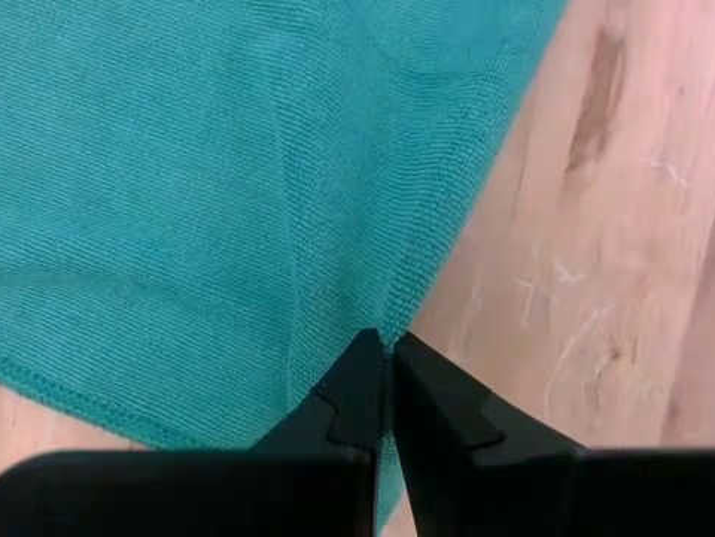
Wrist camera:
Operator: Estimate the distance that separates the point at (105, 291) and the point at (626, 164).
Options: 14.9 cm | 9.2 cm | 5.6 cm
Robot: 14.9 cm
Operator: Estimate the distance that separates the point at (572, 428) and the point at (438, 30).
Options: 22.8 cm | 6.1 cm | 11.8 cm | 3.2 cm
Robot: 11.8 cm
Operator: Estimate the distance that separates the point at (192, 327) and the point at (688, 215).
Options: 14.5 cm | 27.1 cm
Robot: 14.5 cm
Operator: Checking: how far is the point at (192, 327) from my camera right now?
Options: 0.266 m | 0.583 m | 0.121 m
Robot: 0.121 m
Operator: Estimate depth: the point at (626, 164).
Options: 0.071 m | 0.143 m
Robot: 0.143 m
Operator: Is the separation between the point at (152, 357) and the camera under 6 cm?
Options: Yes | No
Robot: No
